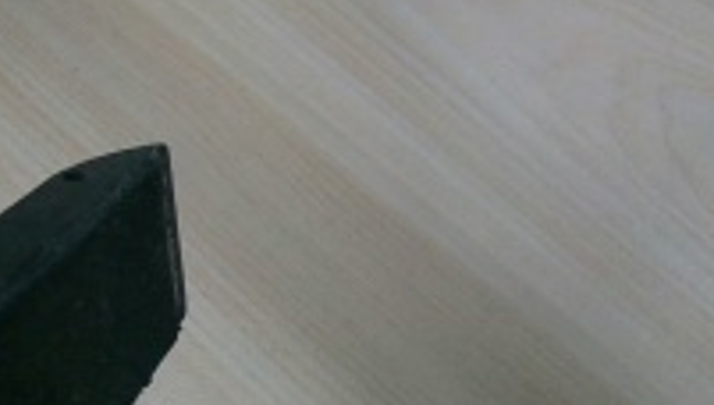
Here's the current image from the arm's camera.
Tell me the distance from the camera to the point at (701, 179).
0.180m

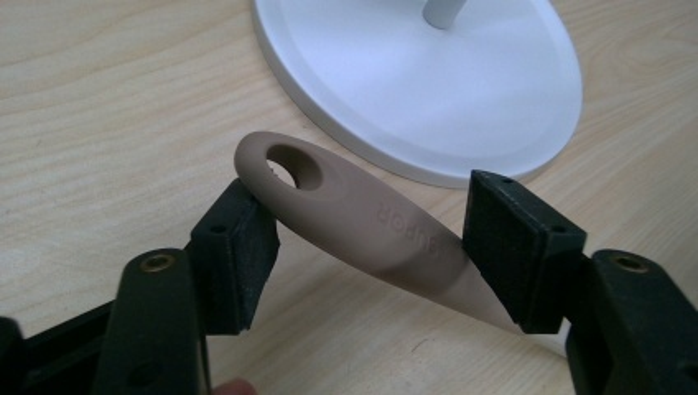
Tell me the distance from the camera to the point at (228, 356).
0.125m

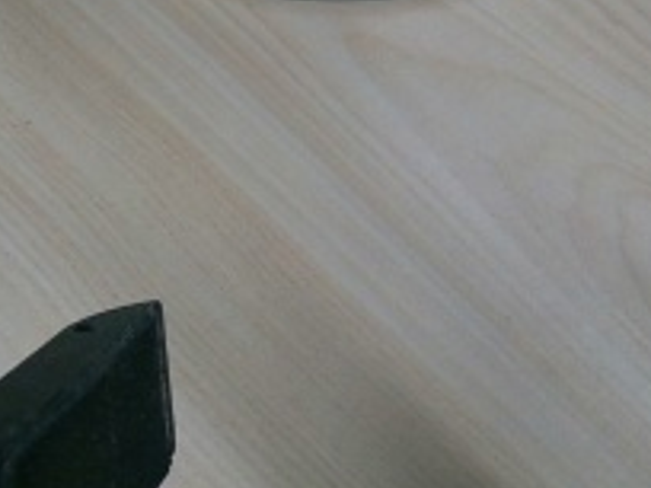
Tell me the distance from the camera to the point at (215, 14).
0.199m

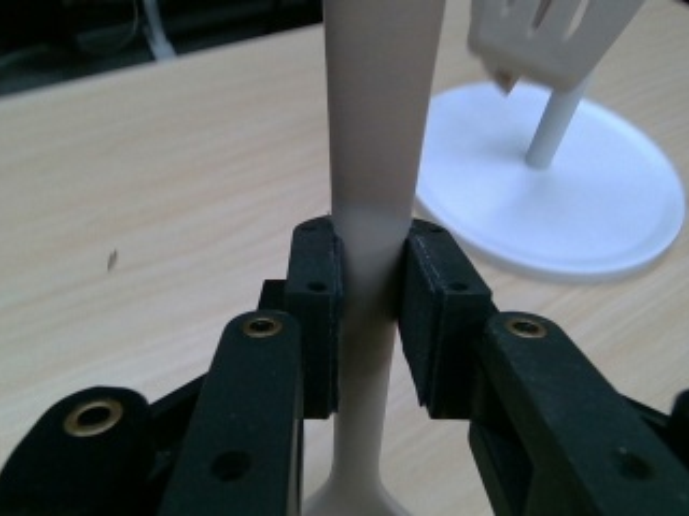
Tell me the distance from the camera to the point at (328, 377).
0.084m

